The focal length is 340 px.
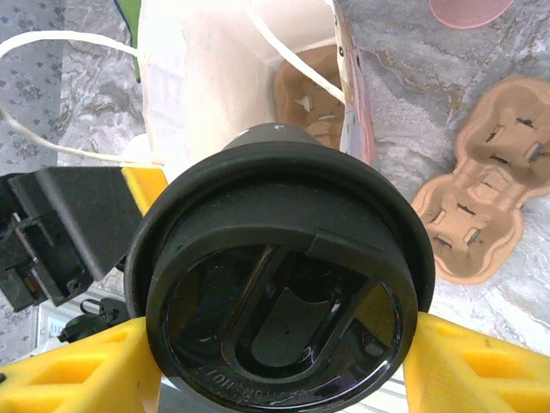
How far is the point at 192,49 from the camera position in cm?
29.0

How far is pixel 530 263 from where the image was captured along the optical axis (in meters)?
0.368

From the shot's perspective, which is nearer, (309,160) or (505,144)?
(309,160)

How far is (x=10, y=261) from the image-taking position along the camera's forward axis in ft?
0.530

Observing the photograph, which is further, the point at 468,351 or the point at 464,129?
the point at 464,129

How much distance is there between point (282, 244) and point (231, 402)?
0.052 m

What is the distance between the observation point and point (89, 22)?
0.647m

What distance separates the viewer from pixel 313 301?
0.081 meters

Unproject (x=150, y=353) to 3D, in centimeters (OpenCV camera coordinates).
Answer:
(-3.2, 3.8, 8.8)

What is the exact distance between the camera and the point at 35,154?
70.5cm

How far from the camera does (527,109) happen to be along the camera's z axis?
0.344 meters

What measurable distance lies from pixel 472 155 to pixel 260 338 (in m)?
0.353

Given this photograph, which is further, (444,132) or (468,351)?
(444,132)

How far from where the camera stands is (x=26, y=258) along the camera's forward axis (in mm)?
165

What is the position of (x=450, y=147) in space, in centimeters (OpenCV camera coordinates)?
(20.6, -6.9, 39.8)

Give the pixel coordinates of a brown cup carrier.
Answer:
(306, 99)

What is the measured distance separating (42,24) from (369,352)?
2.886ft

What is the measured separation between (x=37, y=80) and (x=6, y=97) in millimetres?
73

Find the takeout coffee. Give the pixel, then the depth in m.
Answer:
[276, 321], 0.083 m

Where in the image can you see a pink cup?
[472,6]
